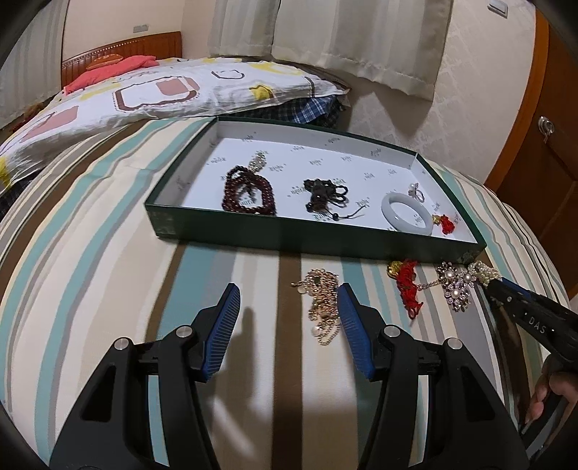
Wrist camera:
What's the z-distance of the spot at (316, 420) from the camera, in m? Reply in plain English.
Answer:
That's 0.091 m.
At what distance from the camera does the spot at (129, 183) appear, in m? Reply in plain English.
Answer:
Approximately 0.203 m.
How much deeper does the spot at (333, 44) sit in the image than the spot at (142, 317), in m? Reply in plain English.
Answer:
I'd say 0.544 m.
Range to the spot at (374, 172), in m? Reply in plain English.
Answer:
The spot at (374, 172) sits about 0.297 m away.
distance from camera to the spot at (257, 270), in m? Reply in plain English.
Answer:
About 0.158 m.
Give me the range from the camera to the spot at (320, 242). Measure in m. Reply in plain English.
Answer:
Somewhere near 0.164 m.
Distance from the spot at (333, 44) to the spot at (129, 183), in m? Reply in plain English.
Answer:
Estimated: 0.929 m.
